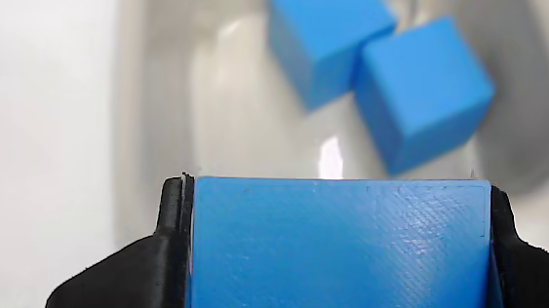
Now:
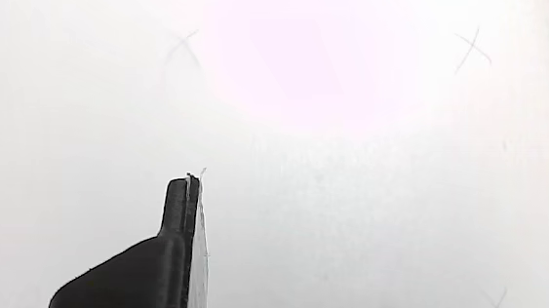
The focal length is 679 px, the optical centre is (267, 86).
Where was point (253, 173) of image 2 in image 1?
out of view
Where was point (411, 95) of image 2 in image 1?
out of view
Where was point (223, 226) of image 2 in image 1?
out of view
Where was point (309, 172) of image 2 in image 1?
out of view
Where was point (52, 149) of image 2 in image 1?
out of view
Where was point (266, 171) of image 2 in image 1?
out of view
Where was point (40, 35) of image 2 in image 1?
out of view
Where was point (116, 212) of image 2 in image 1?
out of view
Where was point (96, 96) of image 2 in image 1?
out of view
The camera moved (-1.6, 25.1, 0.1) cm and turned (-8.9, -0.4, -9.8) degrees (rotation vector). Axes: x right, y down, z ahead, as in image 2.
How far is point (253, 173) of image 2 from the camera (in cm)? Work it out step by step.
In image 1: out of view, so can't triangulate
Depth by eye ≈ 21.4 cm
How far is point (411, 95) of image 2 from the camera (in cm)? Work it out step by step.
In image 1: out of view, so can't triangulate
Depth by eye ≈ 22.8 cm
